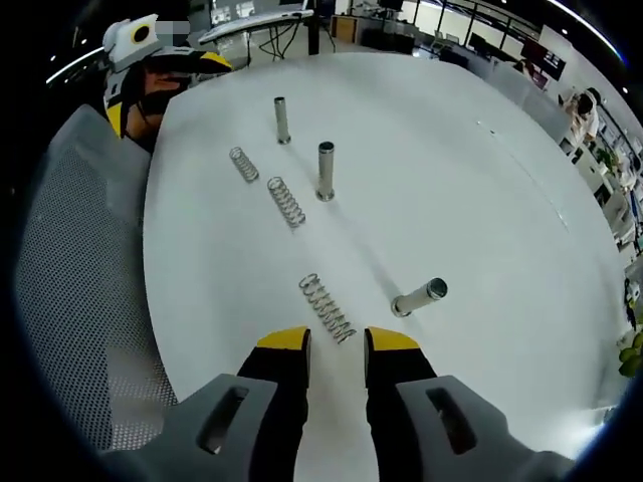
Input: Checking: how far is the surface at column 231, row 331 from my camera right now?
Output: It's 5.2 in away.
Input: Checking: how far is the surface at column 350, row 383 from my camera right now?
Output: It's 4.7 in away.
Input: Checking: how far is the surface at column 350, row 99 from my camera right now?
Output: It's 11.6 in away.
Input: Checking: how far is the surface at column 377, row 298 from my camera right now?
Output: It's 5.9 in away.
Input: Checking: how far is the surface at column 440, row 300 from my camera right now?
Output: It's 5.9 in away.
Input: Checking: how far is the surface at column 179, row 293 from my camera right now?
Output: It's 5.6 in away.
